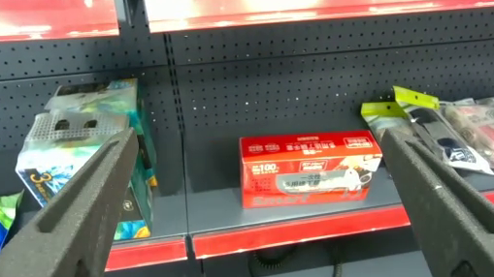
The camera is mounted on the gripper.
Suppose the planner mirrors the frame horizontally. Which side, right or left, holds the tissue pack?
Answer:
right
Which vertical rule-of-thirds line is the tissue pack nearer to: left or right?
Answer:
left
